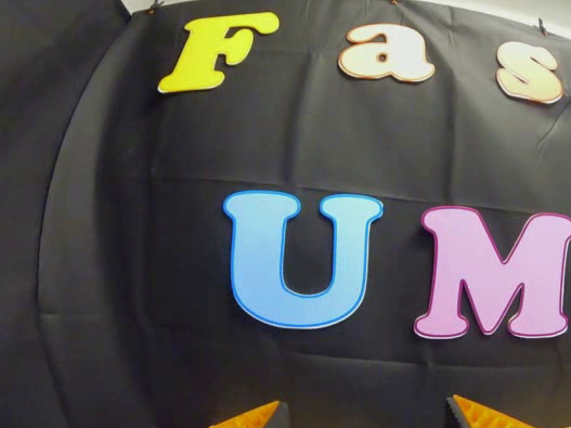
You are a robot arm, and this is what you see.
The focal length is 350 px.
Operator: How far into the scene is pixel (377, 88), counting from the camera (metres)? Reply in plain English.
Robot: The range from the camera to pixel (377, 88) is 0.751 m.
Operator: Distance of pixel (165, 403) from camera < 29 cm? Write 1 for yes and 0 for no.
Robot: 0
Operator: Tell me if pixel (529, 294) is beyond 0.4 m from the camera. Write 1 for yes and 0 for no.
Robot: 1
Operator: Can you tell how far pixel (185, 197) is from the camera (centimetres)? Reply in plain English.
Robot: Along the camera's viewing axis, pixel (185, 197) is 77.7 cm out.
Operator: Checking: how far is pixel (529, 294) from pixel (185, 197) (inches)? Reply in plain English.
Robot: Between pixel (529, 294) and pixel (185, 197), the distance is 31.5 in.
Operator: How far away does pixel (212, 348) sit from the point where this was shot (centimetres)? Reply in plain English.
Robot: From the viewpoint of this photo, pixel (212, 348) is 70.4 cm away.
